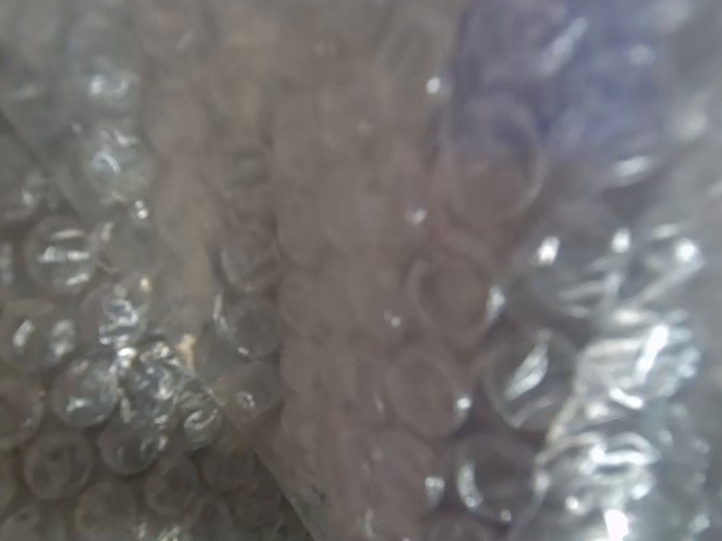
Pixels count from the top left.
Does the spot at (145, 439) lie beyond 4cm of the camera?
Yes.
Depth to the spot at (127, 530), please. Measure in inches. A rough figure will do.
3in.
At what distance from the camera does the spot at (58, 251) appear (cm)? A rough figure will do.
7cm.
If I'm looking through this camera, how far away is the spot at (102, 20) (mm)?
64mm.
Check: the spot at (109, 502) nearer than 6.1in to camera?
Yes.
